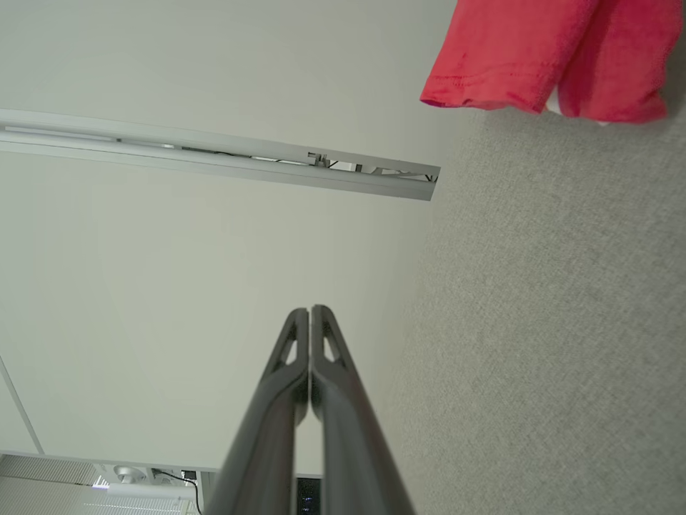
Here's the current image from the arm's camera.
<question>How far away from the viewer does pixel (101, 419) sit? [cm]</question>
<answer>86.0</answer>
<question>Along the viewing direction, how far away is pixel (331, 258)? [cm]</question>
<answer>68.5</answer>
<question>At what distance from the camera does pixel (55, 102) appear? [cm]</question>
<answer>50.9</answer>
<question>Estimate the camera's range to pixel (684, 434). [cm]</question>
<answer>13.0</answer>
<question>When you look at this picture and think about how far things are from the camera, which would you say is nearer, pixel (609, 187) or pixel (53, 438)?</question>
<answer>pixel (609, 187)</answer>
<question>Checking: how far is pixel (664, 242) from my camera right now? [cm]</question>
<answer>14.5</answer>
